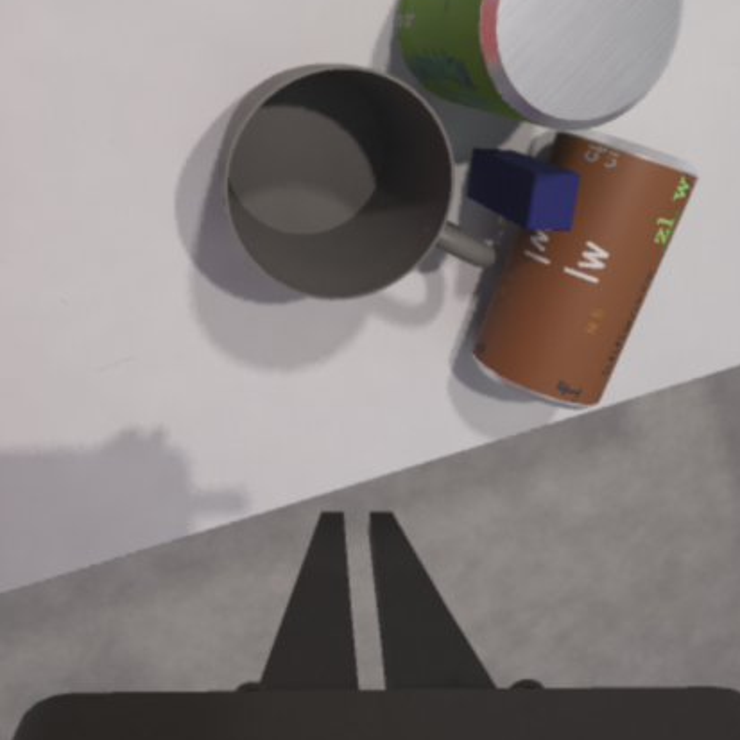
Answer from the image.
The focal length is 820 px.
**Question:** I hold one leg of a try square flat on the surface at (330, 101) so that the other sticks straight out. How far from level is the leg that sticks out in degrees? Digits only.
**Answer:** 90

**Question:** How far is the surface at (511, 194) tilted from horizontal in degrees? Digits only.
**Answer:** 90

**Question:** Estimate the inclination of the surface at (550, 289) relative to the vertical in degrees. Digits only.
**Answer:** 44

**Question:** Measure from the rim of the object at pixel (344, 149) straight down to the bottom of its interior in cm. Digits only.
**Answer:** 8.0

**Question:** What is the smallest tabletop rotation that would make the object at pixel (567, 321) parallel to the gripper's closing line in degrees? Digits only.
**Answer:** 73

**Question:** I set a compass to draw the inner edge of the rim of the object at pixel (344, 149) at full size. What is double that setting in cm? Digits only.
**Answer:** 8.5

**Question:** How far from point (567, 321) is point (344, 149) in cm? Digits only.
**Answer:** 12.7

